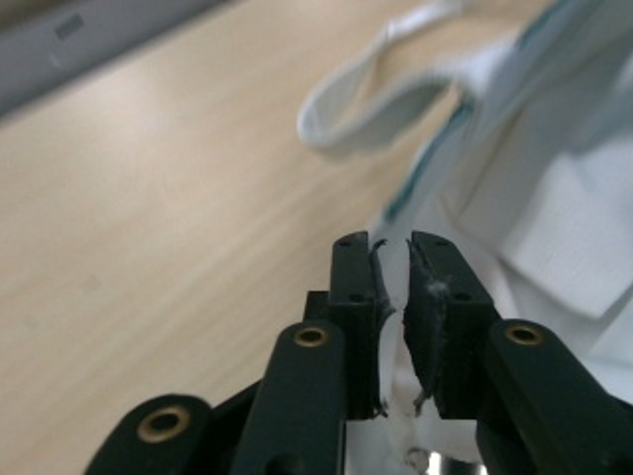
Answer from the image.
For my depth test, please say which of the point at (236, 86) and the point at (0, 430) is the farther object.
point at (236, 86)

What's the depth of the point at (200, 244) in this frame, in cm? A rough figure will do.
25

What's the distance to the point at (305, 236) from the camera position, in cm? A rough figure will do.
23

